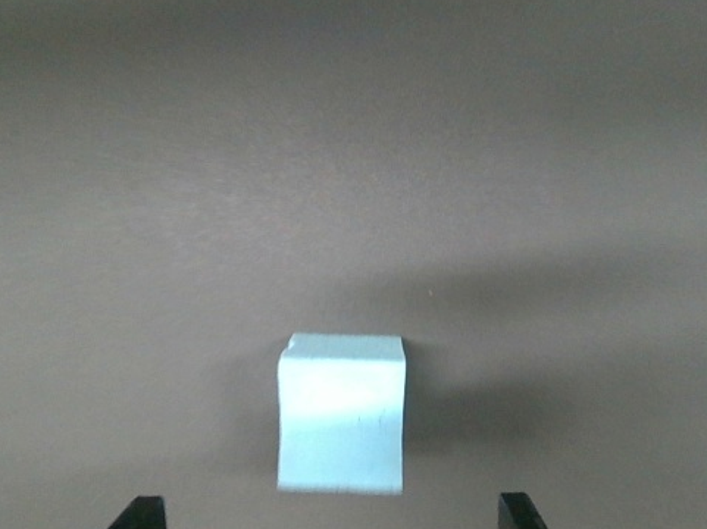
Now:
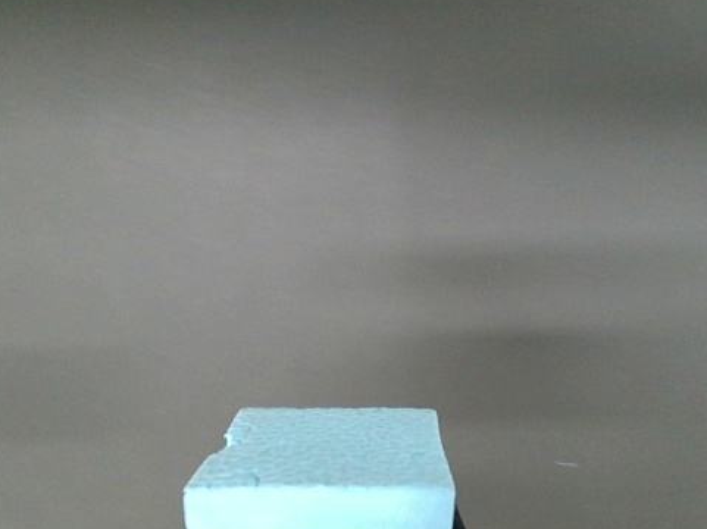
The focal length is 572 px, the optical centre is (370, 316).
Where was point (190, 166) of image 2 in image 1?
[287, 236]
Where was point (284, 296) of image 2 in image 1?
[428, 392]
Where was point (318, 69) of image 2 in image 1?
[447, 85]
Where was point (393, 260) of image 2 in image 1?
[572, 326]
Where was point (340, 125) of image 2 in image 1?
[483, 155]
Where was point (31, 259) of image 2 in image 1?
[85, 386]
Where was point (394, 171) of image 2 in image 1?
[562, 206]
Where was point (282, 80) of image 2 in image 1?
[401, 105]
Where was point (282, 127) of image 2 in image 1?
[407, 167]
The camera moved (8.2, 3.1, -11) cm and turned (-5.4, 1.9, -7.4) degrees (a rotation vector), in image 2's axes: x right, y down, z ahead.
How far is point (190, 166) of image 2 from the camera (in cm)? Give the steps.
Same point in image 1: (287, 236)
Lens distortion: small
Corrected for the turn = (287, 236) rotated by (5.4, -1.9, 7.4) degrees = (281, 168)
Disparity in x = 281 − 190 = 91 px
Pixels from centre = 281 − 370 = -89 px
Depth = (focal length × move right − pixels from centre × move ahead) ÷ disparity = (572 × 8.2 − (-89) × (-11)) ÷ 91 = (4690.4 − 979) ÷ 91 = 3711.4 ÷ 91 = 40.8 cm
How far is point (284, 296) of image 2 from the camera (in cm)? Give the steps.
Same point in image 1: (428, 392)
Lens distortion: small
Corrected for the turn = (428, 392) rotated by (5.4, -1.9, 7.4) degrees = (402, 343)
Disparity in x = 402 − 284 = 118 px
Pixels from centre = 402 − 370 = 32 px
Depth = (focal length × move right − pixels from centre × move ahead) ÷ disparity = (572 × 8.2 − 32 × (-11)) ÷ 118 = (4690.4 − (-352)) ÷ 118 = 5042.4 ÷ 118 = 42.7 cm
